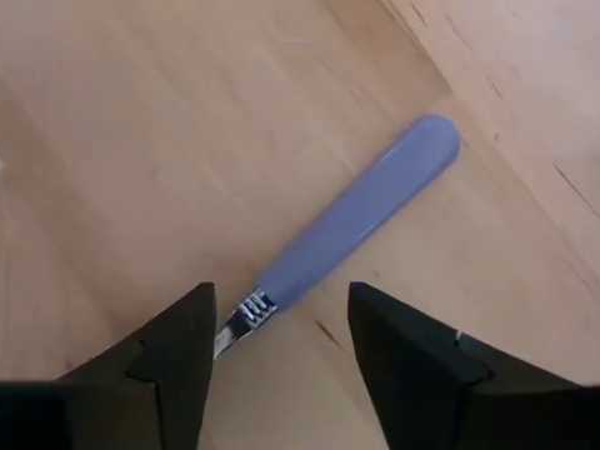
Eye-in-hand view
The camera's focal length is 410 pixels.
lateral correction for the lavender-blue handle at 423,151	right
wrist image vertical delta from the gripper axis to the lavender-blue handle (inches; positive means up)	1.3
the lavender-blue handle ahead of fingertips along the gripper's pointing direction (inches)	1.5
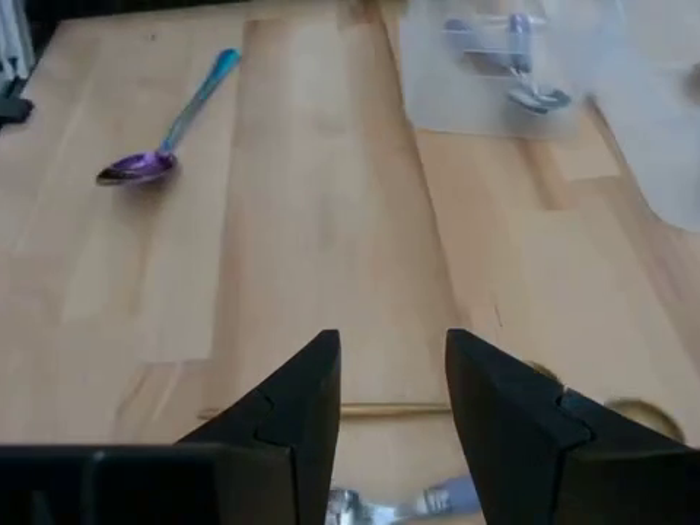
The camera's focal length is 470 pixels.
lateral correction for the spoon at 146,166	left
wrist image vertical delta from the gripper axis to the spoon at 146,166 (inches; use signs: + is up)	0.2
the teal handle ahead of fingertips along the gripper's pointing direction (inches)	14.7
